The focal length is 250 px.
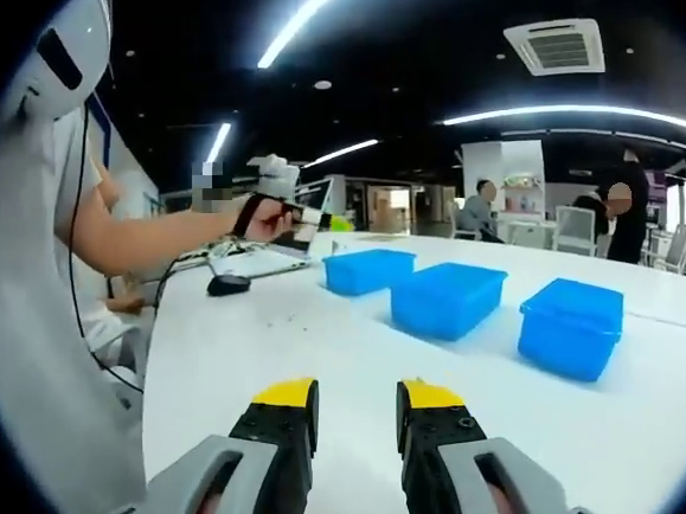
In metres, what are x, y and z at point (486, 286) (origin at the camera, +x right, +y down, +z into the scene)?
(0.184, 0.037, 0.284)

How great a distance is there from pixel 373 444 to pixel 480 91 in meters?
3.743

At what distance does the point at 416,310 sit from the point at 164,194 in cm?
637.4

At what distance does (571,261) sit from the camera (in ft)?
1.831

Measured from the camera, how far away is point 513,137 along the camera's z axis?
144.19 inches

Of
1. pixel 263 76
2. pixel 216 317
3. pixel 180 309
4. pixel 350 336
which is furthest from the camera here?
pixel 263 76

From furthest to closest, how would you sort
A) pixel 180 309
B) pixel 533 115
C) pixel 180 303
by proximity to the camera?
pixel 533 115
pixel 180 303
pixel 180 309

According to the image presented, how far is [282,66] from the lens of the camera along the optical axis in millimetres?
2245

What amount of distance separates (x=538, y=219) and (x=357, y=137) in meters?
3.531

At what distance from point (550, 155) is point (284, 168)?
541.3 cm

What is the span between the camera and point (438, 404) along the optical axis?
0.079m

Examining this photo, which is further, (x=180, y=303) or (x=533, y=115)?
(x=533, y=115)

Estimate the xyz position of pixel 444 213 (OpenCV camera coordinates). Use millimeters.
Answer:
(1901, -823, 4375)

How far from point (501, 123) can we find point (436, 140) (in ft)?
4.529

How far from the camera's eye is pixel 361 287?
44.2 centimetres

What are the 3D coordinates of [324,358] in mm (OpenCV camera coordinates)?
(-21, 108, 251)

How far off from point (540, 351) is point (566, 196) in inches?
202.94

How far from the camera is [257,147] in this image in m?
4.647

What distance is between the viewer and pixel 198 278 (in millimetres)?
618

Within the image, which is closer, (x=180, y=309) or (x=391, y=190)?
(x=180, y=309)

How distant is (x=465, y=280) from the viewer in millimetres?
388

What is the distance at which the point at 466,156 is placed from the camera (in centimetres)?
435.8
